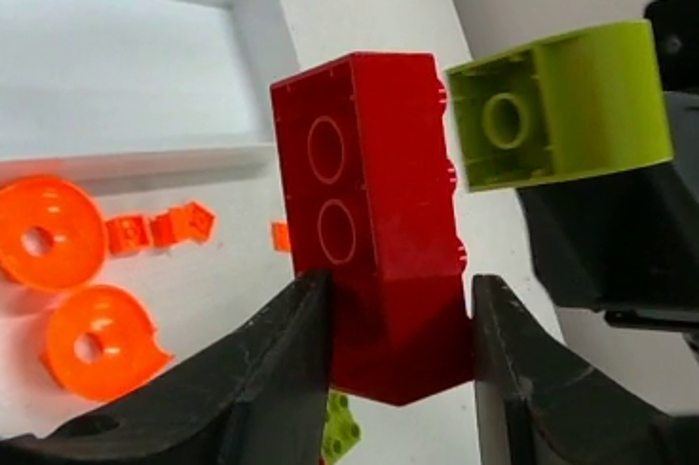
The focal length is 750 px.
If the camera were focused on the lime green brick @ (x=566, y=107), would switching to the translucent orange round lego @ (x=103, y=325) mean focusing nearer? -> No.
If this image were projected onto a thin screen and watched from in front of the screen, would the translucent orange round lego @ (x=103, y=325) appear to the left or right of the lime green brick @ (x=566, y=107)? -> Left.
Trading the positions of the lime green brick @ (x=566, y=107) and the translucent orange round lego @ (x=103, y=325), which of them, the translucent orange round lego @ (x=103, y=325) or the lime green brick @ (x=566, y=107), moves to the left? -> The lime green brick.
